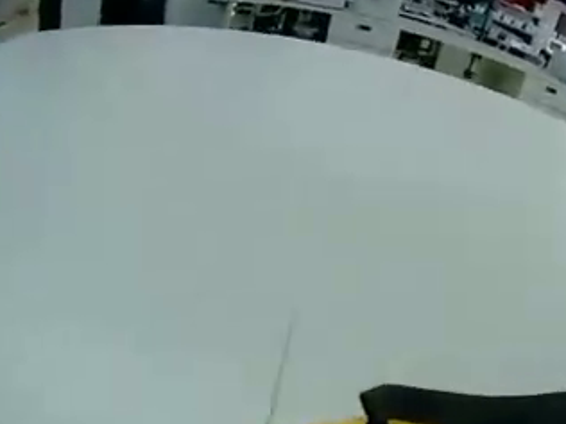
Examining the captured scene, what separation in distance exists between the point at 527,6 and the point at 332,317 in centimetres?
737.1

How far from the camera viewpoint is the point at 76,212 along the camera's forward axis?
22.8 cm

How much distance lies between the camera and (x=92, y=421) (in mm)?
122

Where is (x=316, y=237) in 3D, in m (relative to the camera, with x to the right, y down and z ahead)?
(0.020, 0.015, 0.229)

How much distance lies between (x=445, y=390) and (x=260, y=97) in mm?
374

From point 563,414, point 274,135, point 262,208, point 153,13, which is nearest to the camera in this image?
point 563,414

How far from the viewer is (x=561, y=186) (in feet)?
1.189

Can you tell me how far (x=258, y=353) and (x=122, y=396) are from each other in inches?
2.53

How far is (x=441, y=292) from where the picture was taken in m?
0.198

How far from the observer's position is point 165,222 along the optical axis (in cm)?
22.7

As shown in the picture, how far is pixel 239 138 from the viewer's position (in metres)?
0.333

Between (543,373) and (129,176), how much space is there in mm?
300

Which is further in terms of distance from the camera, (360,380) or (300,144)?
(300,144)

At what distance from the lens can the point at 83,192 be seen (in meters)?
0.247

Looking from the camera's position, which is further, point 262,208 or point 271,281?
point 262,208

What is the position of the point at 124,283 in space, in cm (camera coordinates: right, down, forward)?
(-8.5, 3.4, 18.4)

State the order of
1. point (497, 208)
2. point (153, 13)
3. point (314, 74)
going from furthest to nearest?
1. point (153, 13)
2. point (314, 74)
3. point (497, 208)

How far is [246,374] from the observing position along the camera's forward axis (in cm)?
14.8

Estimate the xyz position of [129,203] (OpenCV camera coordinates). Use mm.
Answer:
(-104, -9, 241)

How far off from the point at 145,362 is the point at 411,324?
0.426ft

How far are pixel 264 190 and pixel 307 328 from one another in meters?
0.120

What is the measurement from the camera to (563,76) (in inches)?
84.21

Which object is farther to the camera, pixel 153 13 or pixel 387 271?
pixel 153 13
